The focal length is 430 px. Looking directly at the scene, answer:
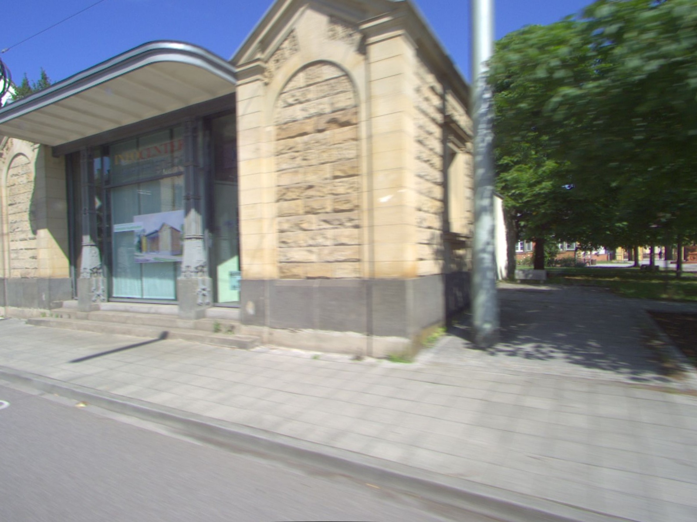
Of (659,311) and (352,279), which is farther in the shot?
(659,311)

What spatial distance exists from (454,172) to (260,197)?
3055 mm

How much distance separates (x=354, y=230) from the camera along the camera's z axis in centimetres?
602

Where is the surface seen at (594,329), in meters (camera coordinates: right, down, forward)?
(3.95, 1.07, 7.13)

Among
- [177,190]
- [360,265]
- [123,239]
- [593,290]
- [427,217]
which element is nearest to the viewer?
[360,265]

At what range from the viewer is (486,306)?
31.7 ft

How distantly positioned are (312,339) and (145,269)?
5135 millimetres

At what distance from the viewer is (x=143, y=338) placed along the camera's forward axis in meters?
7.47

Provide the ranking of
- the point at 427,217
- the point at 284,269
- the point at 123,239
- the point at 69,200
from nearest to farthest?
1. the point at 284,269
2. the point at 427,217
3. the point at 123,239
4. the point at 69,200

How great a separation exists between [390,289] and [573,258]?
1733 inches

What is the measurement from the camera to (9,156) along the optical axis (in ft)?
36.3

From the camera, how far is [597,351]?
233 inches

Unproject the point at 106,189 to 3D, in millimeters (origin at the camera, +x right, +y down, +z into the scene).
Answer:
(-5874, -1674, 10099)

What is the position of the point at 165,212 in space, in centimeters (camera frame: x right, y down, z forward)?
(-383, -97, 876)

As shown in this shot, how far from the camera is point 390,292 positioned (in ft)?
21.8

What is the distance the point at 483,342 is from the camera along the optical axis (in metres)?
6.43

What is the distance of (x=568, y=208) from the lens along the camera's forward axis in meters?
17.1

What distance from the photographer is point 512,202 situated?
66.1ft

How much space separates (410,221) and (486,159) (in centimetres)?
174

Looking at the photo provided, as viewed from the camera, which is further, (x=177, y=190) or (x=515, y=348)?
(x=177, y=190)

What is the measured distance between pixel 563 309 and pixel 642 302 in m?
2.81

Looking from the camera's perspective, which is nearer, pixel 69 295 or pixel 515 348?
pixel 515 348

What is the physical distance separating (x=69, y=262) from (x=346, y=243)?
868 centimetres
